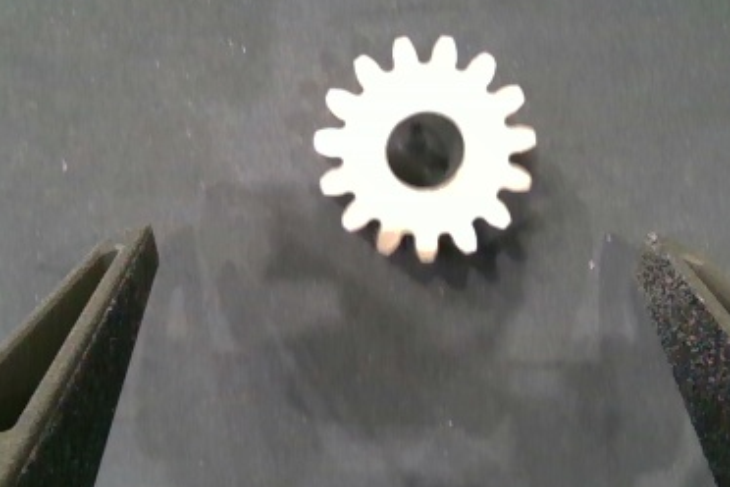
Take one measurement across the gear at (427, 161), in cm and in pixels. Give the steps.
Physical size ≈ 3.8 cm
Edge pixels: (398, 38), (445, 233)
Size in pixels = √((445 − 398)² + (233 − 38)²) = 201 px
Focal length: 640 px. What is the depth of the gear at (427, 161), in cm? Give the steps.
Depth = focal length × physical size / size in pixels = 640 × 3.8 / 201 = 12.1 cm
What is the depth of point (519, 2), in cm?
14.0
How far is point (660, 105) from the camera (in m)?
0.143
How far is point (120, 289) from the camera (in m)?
0.105
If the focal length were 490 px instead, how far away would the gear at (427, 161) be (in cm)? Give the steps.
Depth = focal length × physical size / size in pixels = 490 × 3.8 / 201 = 9.3 cm
